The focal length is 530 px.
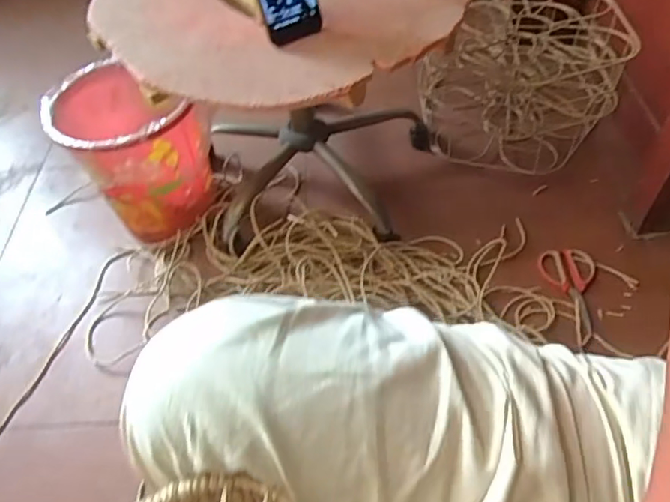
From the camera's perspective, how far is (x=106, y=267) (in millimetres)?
959

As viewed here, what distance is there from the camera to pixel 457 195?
1057 millimetres

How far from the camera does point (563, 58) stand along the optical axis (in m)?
1.077

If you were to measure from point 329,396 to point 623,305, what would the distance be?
2.443ft

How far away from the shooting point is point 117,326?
0.892 meters

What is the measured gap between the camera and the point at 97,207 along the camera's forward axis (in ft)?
3.503

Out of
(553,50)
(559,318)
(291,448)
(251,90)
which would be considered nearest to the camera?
(291,448)

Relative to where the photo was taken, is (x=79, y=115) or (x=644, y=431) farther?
(x=79, y=115)

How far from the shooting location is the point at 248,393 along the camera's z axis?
273 millimetres

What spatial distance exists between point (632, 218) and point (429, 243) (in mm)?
360

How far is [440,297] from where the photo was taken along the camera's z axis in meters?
0.878

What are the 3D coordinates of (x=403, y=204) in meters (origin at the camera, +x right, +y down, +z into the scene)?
(0.136, -0.093, 1.056)

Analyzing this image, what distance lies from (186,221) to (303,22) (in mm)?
445

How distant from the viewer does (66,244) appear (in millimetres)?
1001

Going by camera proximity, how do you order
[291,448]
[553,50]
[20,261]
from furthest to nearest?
[553,50], [20,261], [291,448]

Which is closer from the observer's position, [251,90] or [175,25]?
[251,90]

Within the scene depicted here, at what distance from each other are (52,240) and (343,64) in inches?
26.80

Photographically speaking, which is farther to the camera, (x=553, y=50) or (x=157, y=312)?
(x=553, y=50)

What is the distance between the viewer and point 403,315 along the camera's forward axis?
1.181 feet

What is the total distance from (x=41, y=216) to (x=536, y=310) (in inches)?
36.89

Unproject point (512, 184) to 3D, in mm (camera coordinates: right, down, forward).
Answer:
(348, -130, 1042)

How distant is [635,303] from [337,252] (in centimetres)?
49.0

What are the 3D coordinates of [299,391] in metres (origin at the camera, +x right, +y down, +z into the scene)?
(-0.018, 0.073, 0.275)
